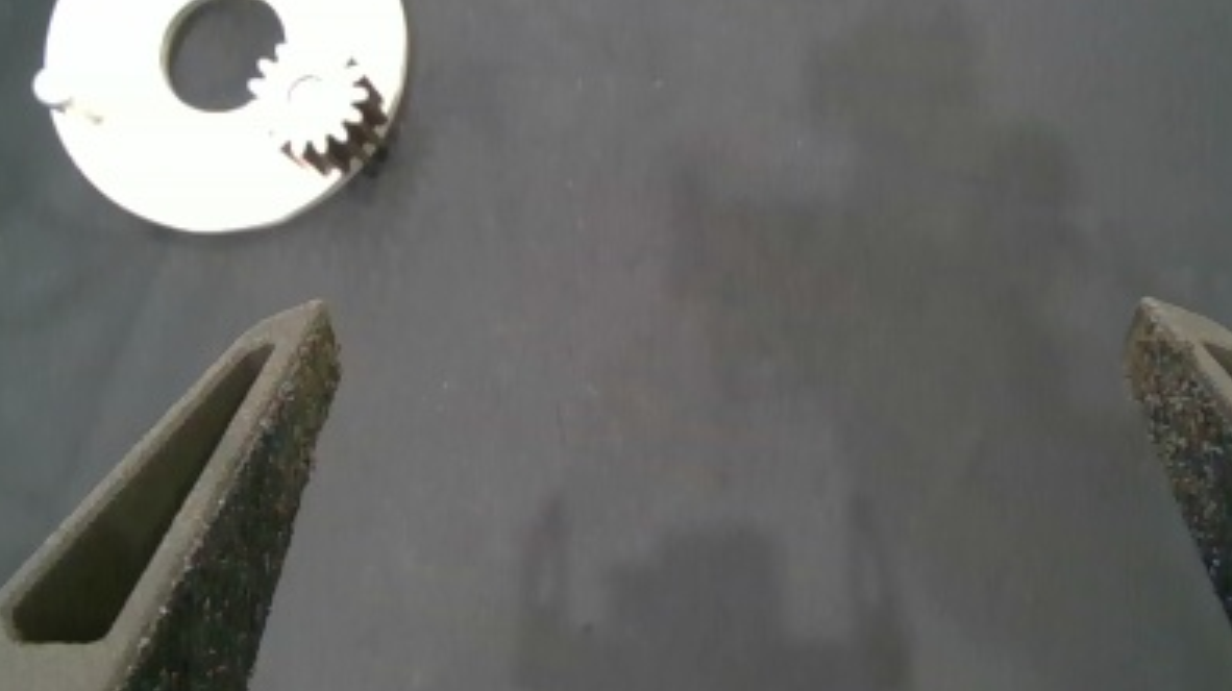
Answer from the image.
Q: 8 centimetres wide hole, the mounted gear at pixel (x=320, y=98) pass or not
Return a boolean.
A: true
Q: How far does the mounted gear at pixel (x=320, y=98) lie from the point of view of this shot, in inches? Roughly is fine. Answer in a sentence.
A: The range from the camera to the mounted gear at pixel (x=320, y=98) is 14 inches.
